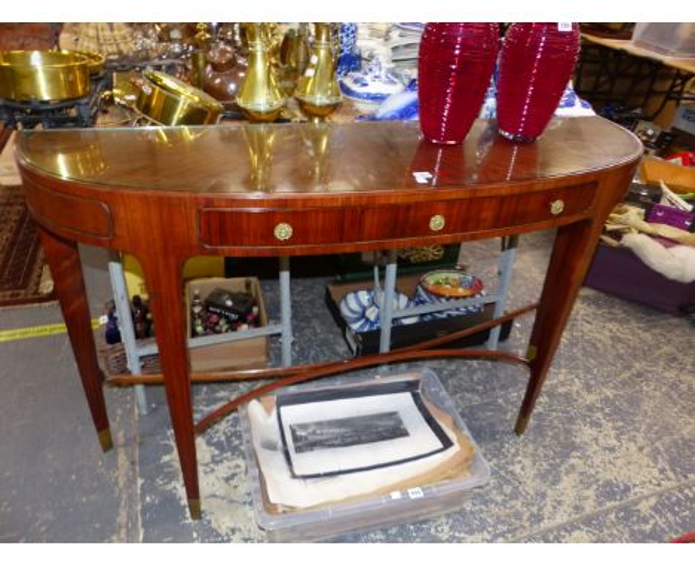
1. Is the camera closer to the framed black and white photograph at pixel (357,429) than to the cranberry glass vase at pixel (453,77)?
No
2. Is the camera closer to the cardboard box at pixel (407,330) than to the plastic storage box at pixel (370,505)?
No
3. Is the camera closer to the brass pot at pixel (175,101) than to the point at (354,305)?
Yes
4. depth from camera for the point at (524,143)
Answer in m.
1.922 meters
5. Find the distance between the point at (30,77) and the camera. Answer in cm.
183.9 centimeters
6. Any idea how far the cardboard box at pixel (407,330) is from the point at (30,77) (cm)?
138.9 centimeters
